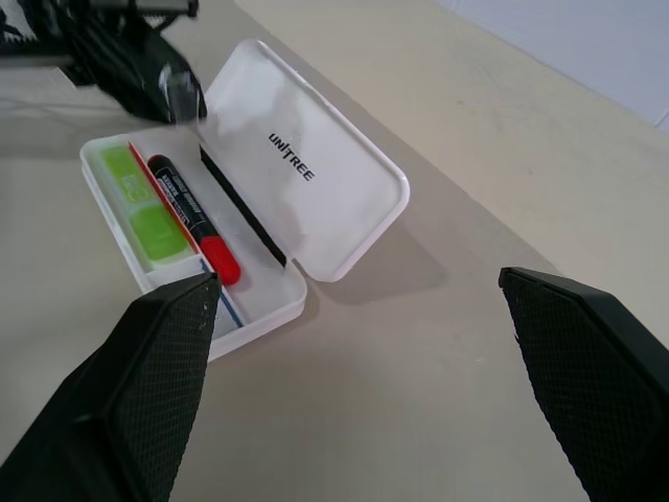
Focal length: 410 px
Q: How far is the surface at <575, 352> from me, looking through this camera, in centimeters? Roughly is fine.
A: 7 centimeters
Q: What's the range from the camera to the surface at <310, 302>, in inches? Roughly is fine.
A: 11 inches
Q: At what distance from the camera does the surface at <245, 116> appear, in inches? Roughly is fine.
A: 13 inches
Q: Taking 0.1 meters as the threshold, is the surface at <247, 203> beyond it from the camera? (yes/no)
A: Yes
